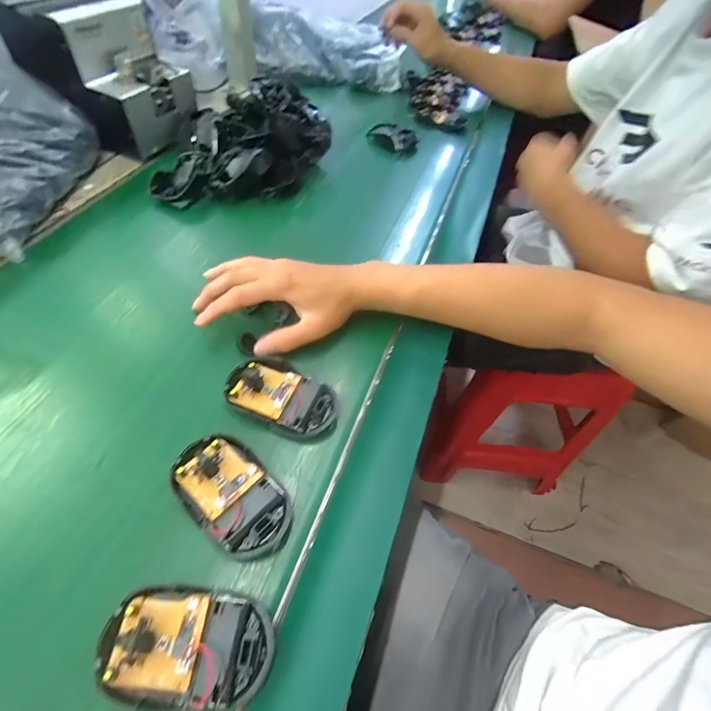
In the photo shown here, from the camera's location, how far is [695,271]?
1.376 feet

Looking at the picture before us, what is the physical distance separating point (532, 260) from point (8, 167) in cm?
74.9

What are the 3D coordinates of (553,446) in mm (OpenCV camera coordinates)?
(589, 270, 1164)

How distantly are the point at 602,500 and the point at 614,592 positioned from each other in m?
0.25

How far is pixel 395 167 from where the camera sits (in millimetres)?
654

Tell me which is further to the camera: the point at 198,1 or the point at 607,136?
the point at 198,1

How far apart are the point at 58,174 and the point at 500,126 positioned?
0.71 meters

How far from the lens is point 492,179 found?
642 millimetres

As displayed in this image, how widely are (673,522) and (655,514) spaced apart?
4.7 cm

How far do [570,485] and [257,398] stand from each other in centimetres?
116.6

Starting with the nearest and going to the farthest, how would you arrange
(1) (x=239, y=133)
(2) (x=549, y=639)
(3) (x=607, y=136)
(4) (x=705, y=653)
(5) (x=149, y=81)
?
(4) (x=705, y=653) < (2) (x=549, y=639) < (5) (x=149, y=81) < (1) (x=239, y=133) < (3) (x=607, y=136)

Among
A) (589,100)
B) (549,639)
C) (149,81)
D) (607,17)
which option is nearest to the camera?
(549,639)

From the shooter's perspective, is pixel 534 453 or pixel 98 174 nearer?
pixel 98 174

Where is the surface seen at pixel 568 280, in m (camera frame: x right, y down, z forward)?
(0.193, -0.068, 0.356)

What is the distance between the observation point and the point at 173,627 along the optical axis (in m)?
0.23

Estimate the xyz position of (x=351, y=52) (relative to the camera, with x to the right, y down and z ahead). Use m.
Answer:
(-0.008, -0.567, 0.734)

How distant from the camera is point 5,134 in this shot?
425 millimetres

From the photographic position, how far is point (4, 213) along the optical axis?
403 mm

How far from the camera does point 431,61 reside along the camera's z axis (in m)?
0.77

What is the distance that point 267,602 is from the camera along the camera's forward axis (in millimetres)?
252

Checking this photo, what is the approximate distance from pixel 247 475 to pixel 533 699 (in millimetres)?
302

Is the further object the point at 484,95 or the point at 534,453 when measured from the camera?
the point at 534,453

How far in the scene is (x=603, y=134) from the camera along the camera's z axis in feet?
2.09
